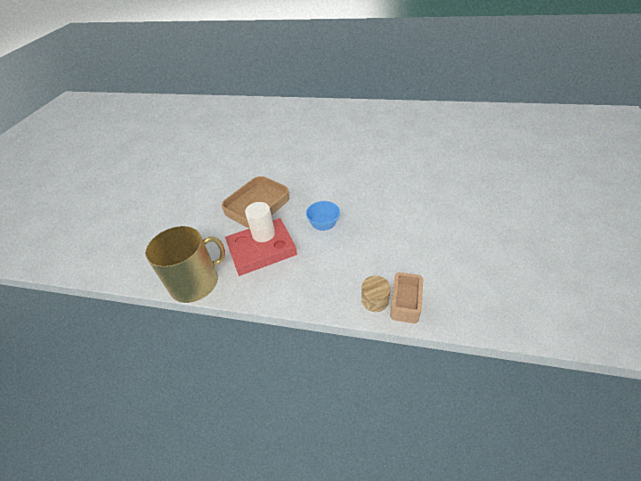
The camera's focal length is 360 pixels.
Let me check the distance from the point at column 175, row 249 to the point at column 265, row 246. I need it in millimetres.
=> 171
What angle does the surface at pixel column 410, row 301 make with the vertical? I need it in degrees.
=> 90
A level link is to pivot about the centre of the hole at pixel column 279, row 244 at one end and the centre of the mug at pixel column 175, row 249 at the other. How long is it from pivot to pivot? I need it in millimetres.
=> 181
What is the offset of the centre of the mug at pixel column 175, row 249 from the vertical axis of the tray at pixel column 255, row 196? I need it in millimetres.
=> 243
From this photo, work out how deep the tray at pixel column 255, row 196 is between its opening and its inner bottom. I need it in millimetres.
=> 19
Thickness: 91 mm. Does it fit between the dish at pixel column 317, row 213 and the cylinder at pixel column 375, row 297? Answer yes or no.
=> Yes.
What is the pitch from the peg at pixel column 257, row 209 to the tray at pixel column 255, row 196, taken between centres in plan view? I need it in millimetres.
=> 128
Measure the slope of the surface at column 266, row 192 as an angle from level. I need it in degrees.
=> 0
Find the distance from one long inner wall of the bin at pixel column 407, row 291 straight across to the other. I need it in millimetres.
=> 36
